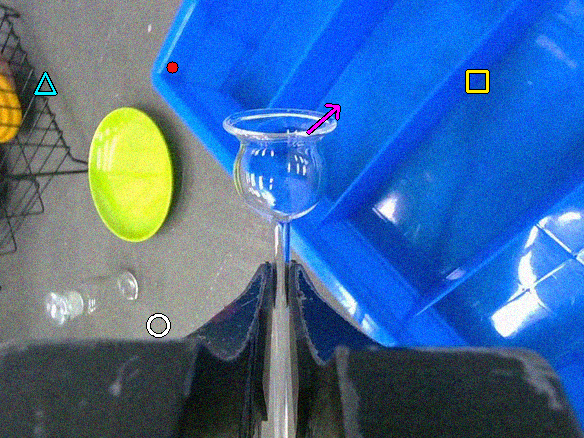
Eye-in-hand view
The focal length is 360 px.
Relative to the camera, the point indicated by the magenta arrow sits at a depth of 28 centimetres.
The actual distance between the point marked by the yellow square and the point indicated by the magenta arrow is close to 10 centimetres.
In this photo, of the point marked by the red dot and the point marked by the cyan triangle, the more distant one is the point marked by the cyan triangle.
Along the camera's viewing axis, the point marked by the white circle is 44 centimetres out.
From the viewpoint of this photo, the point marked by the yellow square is 23 centimetres away.
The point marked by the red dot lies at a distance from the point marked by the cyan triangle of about 36 centimetres.
